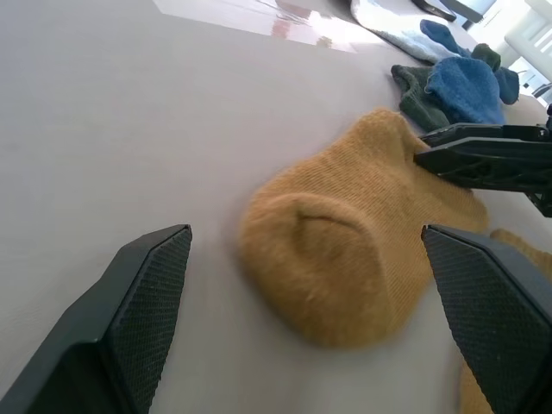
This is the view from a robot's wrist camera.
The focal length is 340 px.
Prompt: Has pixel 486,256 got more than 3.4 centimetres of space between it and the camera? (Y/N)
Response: Y.

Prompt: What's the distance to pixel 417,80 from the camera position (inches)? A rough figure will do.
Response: 12 inches.

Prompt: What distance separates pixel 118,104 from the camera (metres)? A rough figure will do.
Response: 0.14 metres.

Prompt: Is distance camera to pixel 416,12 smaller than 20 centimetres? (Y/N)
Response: N.

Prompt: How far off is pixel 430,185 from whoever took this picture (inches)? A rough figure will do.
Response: 8 inches.

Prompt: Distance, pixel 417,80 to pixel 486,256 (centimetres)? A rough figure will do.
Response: 27 centimetres.

